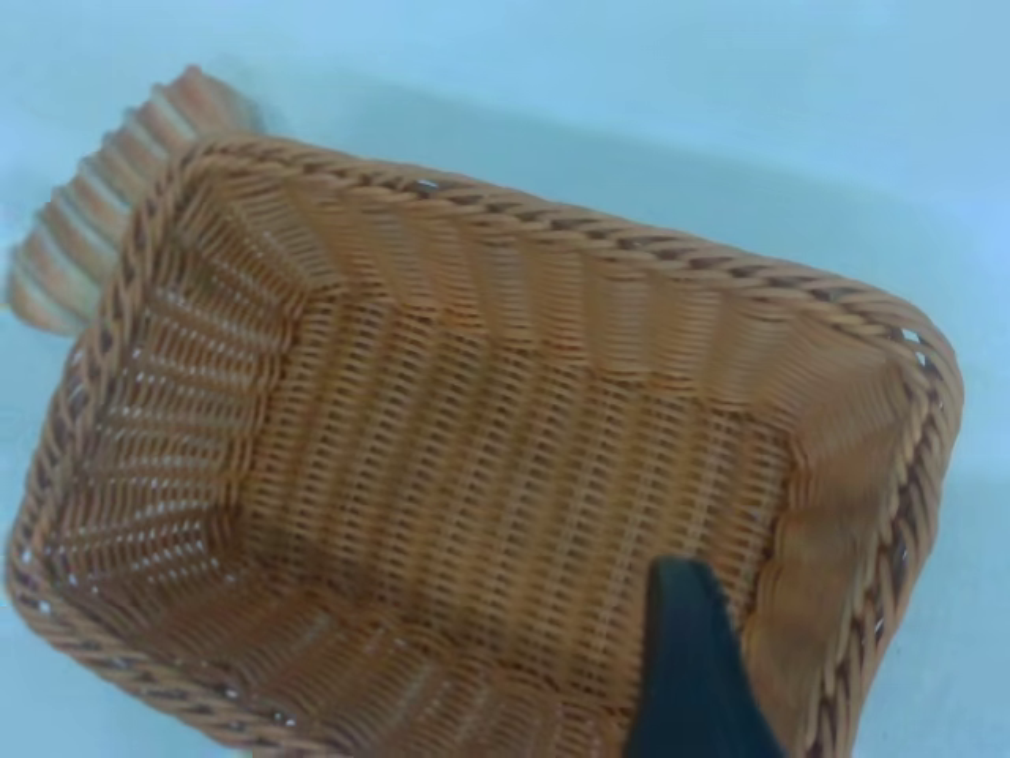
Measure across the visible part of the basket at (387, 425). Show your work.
Actual size ≈ 28.9 cm
Edges: (59, 388), (904, 603)
Apparent size = √((904 − 59)² + (603 − 388)²) = 872 px
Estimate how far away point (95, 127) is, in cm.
48.0
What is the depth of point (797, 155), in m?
0.384
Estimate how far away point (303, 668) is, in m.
0.354
